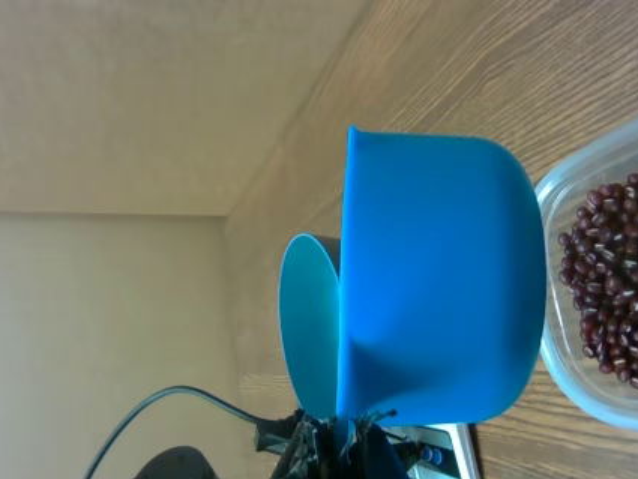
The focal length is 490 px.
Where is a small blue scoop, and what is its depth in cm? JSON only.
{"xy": [442, 292], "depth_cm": 9.2}
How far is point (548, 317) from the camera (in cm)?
22.9
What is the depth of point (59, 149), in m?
0.702
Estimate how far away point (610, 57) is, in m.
0.264
